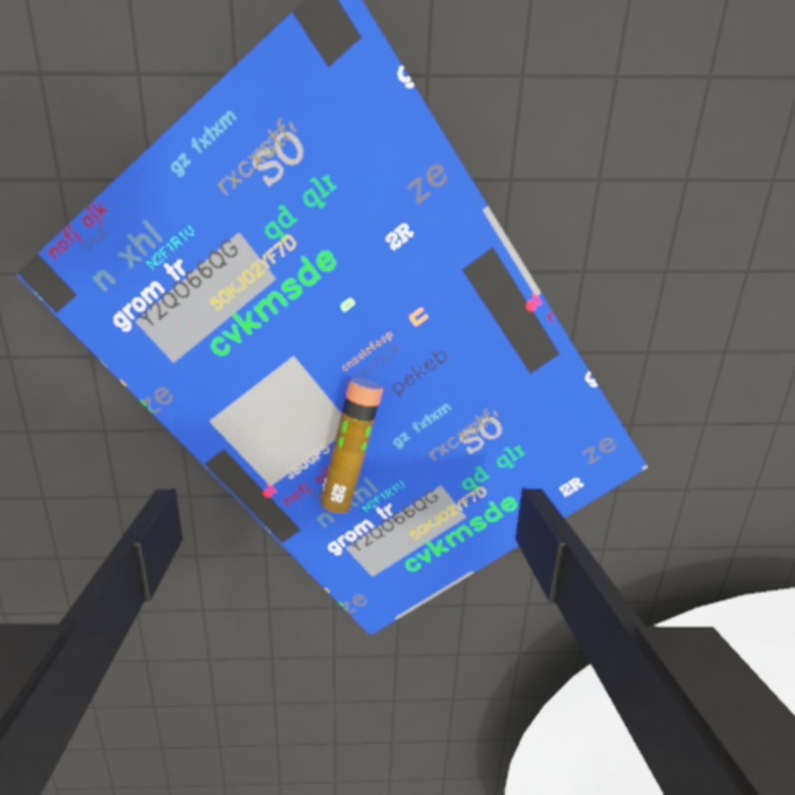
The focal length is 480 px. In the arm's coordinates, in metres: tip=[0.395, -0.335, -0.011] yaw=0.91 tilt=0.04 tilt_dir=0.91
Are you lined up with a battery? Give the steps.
Battery: pixel (350, 444)
Where the gripper would land: (345, 494)
Offset right in the picture ≈ 0.001 m
Offset up in the picture ≈ 0.018 m
Picture right, in the arm's axes = (cos(yaw), sin(yaw)) = (cos(0.91), sin(0.91)) = (0.614, 0.790)
Picture up, in the arm's axes = (-sin(yaw), cos(yaw)) = (-0.790, 0.614)
Move = offset right × picture right + offset up × picture up = 0.001 × (0.614, 0.790) + 0.018 × (-0.790, 0.614) = (-0.014, 0.012) m
Target = tip + move = (0.395, -0.335) + (-0.014, 0.012) = (0.381, -0.323) m
Distance to move = √((-0.014)² + 0.012²) = 0.018 m
Lined up (within 0.02 m)? 0.018 < 0.02, so yes
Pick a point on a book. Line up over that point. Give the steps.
Book: pixel (322, 290)
Where the gripper would land: (345, 494)
Offset right in the picture ≈ -0.007 m
Offset up in the picture ≈ 0.063 m
Picture right, in the arm's axes = (cos(yaw), sin(yaw)) = (cos(0.91), sin(0.91)) = (0.614, 0.790)
Picture up, in the arm's axes = (-sin(yaw), cos(yaw)) = (-0.790, 0.614)
Move = offset right × picture right + offset up × picture up = -0.007 × (0.614, 0.790) + 0.063 × (-0.790, 0.614) = (-0.054, 0.033) m
Target = tip + move = (0.395, -0.335) + (-0.054, 0.033) = (0.341, -0.302) m
Distance to move = √((-0.054)² + 0.033²) = 0.063 m
Already lined up (within 0.02 m)? 0.063 ≥ 0.02, so no
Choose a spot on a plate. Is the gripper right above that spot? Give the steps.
Plate: pixel (775, 641)
Where the gripper would land: (345, 494)
Offset right in the picture ≈ 0.179 m
Offset up in the picture ≈ -0.084 m
Picture right, in the arm's axes = (cos(yaw), sin(yaw)) = (cos(0.91), sin(0.91)) = (0.614, 0.790)
Picture up, in the arm's axes = (-sin(yaw), cos(yaw)) = (-0.790, 0.614)
Move = offset right × picture right + offset up × picture up = 0.179 × (0.614, 0.790) + (-0.084) × (-0.790, 0.614) = (0.176, 0.090) m
Target = tip + move = (0.395, -0.335) + (0.176, 0.090) = (0.571, -0.245) m
Distance to move = √(0.176² + 0.090²) = 0.198 m
Lined up (within 0.02 m)? 0.198 ≥ 0.02, so no
